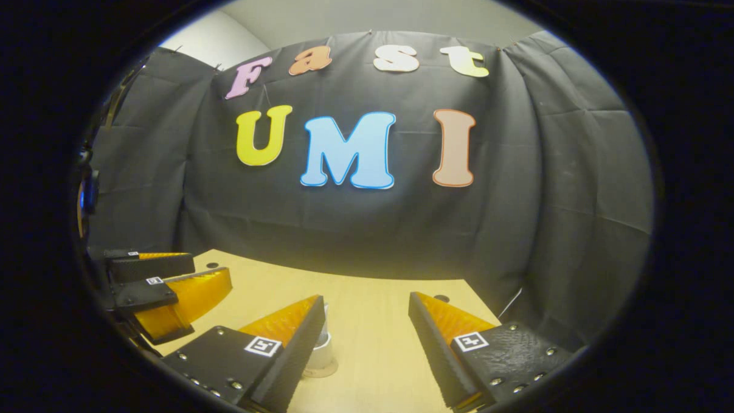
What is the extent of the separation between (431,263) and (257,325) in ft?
2.173

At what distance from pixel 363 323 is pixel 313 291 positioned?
0.216 meters

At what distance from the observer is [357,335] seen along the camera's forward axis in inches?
13.36

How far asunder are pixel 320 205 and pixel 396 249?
33.1 cm

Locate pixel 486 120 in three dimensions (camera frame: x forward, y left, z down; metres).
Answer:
(0.558, -0.440, -0.366)

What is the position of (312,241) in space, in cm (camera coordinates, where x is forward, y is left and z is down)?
(73.0, 21.1, 15.5)

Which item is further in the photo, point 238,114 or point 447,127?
point 238,114

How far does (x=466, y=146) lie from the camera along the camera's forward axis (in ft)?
1.874

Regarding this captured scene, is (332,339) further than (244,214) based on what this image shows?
No

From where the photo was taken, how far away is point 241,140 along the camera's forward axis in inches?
29.58

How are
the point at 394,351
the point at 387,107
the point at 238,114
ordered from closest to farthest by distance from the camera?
1. the point at 394,351
2. the point at 387,107
3. the point at 238,114

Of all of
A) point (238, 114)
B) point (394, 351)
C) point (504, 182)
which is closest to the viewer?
point (394, 351)

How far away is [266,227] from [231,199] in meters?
0.258

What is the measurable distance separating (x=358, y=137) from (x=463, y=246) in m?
0.577

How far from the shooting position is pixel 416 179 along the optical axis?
0.625 m

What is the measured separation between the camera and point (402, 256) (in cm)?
67.0

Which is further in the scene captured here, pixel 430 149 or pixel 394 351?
pixel 430 149

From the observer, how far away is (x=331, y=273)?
0.724 meters

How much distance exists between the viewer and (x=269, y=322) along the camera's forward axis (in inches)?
3.50

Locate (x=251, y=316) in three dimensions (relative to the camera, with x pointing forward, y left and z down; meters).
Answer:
(0.345, 0.285, 0.305)

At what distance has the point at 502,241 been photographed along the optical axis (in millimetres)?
561

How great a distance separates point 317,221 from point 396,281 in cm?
38.5

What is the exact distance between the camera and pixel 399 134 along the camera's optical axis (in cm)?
62.6
